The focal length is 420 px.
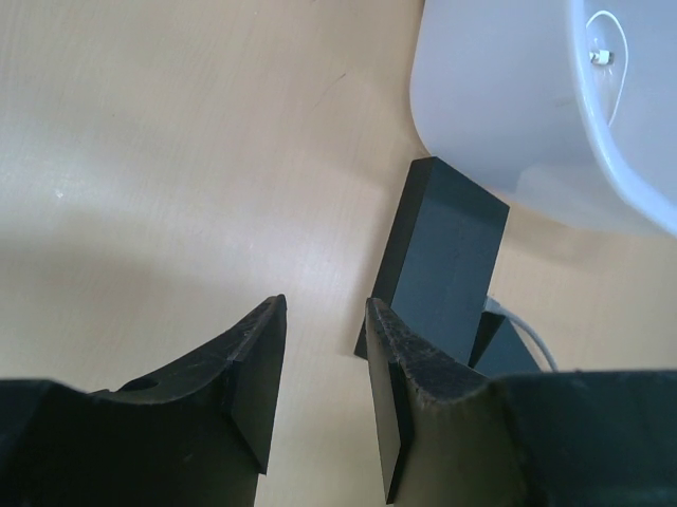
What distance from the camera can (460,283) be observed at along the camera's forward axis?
0.333 metres

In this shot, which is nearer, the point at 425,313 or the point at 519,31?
the point at 519,31

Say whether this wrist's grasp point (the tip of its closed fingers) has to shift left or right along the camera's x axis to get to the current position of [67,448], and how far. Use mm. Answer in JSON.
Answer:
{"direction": "left", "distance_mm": 20}

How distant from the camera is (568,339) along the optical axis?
0.468 meters

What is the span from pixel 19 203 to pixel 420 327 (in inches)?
10.11

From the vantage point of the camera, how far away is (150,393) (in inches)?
2.59

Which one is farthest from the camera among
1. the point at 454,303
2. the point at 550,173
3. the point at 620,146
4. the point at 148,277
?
the point at 620,146

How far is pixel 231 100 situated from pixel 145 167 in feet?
0.213

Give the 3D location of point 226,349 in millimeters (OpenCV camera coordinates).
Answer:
(-26, 21, 95)

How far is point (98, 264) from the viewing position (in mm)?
216

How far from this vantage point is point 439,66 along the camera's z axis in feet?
0.893

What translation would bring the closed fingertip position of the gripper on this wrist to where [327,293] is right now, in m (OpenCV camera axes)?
(-0.004, 0.007, 0.143)

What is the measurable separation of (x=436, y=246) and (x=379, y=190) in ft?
0.200

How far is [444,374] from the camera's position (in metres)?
0.078

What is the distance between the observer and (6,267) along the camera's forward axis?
195 millimetres

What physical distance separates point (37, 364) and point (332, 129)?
22.0 centimetres

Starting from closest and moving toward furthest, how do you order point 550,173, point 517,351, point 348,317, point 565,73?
point 565,73 < point 550,173 < point 348,317 < point 517,351

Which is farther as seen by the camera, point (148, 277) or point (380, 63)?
point (380, 63)

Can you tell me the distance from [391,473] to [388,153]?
0.866 feet

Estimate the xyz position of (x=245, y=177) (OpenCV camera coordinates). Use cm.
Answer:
(-5.9, -5.0, 25.6)

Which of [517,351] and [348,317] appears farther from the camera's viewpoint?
[517,351]

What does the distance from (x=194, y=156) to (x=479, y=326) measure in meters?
0.267

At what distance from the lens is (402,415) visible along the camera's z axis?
0.226 ft

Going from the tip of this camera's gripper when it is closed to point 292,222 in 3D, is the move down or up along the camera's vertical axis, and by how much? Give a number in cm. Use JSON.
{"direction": "up", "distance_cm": 4.1}

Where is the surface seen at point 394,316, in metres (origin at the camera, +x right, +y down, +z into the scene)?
(0.015, 0.016, 0.118)

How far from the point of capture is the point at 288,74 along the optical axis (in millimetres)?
267

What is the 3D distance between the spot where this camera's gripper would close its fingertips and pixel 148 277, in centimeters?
12.9
